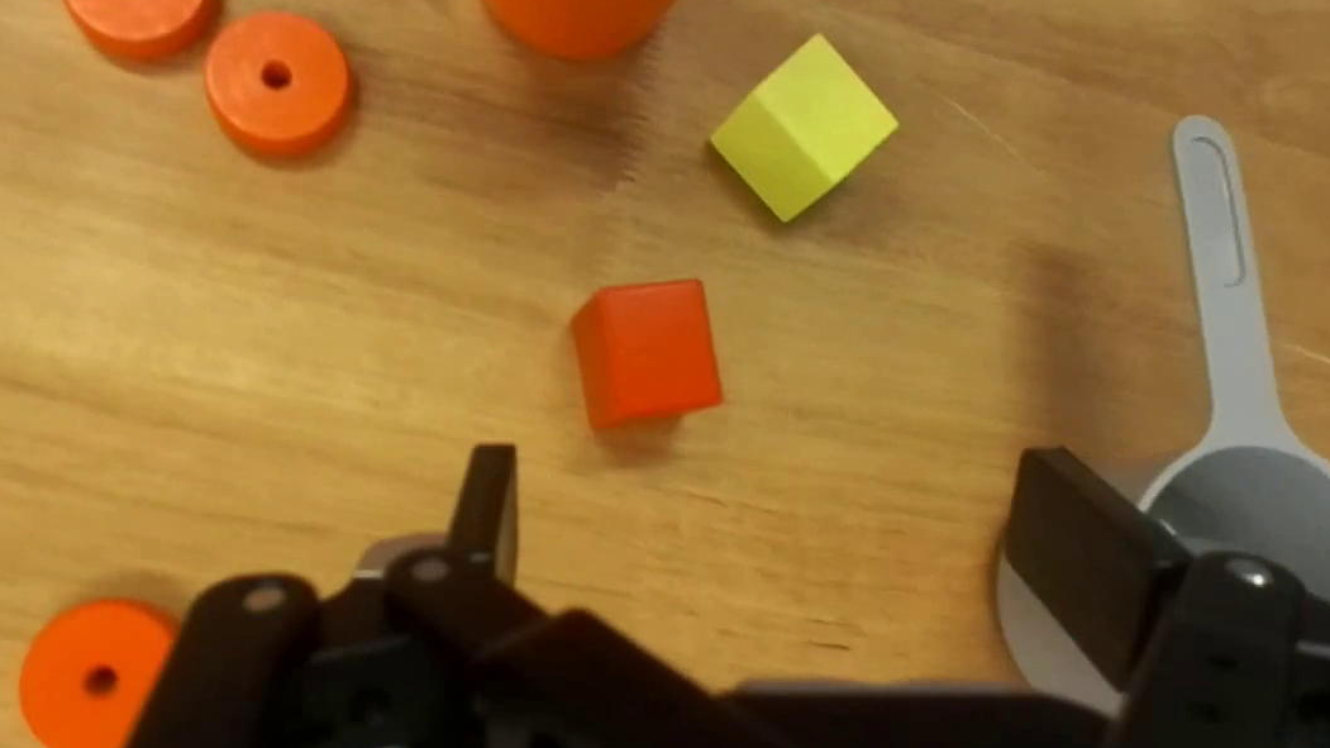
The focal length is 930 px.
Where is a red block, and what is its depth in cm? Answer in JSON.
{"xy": [659, 349], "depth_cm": 22.8}
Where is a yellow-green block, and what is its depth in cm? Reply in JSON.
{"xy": [806, 128], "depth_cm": 25.1}
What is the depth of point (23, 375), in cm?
22.9
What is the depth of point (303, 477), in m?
0.240
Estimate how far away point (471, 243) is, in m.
0.257
